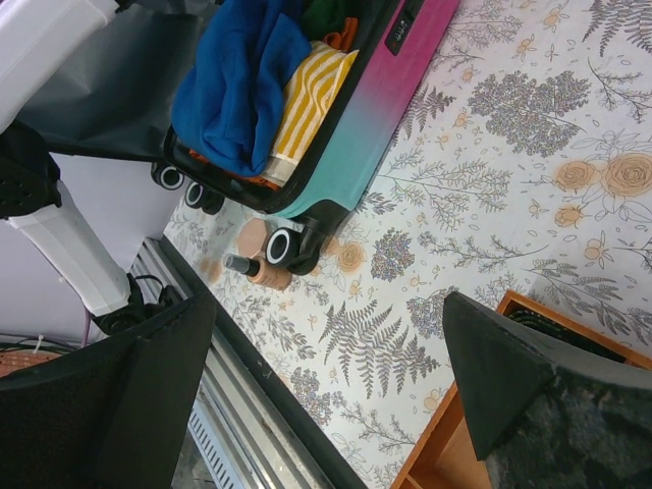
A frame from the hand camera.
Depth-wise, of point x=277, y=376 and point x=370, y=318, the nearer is point x=370, y=318.
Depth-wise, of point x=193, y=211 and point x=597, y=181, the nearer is point x=597, y=181.
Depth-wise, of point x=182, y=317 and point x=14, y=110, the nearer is point x=182, y=317.
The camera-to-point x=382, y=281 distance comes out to 45.2 cm.
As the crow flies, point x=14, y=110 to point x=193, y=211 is 43.6 cm.
